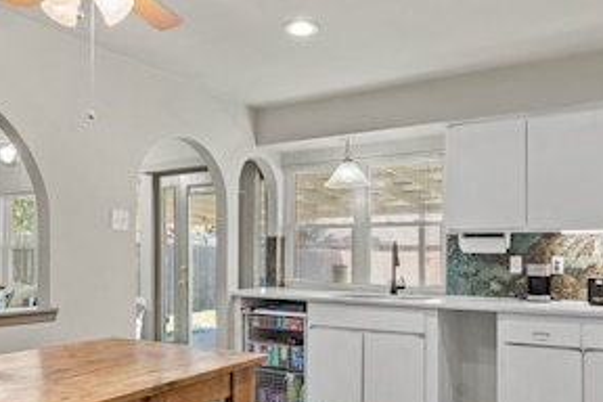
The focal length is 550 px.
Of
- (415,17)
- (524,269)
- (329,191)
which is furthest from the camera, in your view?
(329,191)

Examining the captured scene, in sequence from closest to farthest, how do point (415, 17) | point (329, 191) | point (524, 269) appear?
point (415, 17), point (524, 269), point (329, 191)

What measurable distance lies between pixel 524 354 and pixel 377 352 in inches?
37.8

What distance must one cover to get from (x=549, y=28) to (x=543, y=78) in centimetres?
53

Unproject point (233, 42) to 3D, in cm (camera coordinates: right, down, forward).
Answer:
(-41, -90, 341)

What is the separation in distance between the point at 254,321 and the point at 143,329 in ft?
5.79

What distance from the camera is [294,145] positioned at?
4.74 meters

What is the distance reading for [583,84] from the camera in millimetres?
3535

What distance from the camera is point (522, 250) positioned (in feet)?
12.7

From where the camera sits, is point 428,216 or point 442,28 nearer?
point 442,28

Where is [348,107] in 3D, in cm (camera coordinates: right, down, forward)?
(36, -68, 440)

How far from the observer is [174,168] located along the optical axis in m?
5.55

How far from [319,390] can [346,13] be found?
254cm

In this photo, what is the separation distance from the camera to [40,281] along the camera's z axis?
121 inches

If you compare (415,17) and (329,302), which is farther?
(329,302)

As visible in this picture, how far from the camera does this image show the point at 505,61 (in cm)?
371

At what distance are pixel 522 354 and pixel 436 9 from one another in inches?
79.8

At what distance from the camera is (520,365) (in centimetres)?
326

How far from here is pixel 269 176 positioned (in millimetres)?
5007

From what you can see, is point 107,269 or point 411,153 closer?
point 107,269

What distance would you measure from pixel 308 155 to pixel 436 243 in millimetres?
1403

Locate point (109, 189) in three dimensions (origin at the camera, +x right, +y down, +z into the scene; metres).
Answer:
(-1.18, -0.05, 3.41)

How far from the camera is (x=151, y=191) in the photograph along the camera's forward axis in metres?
5.75
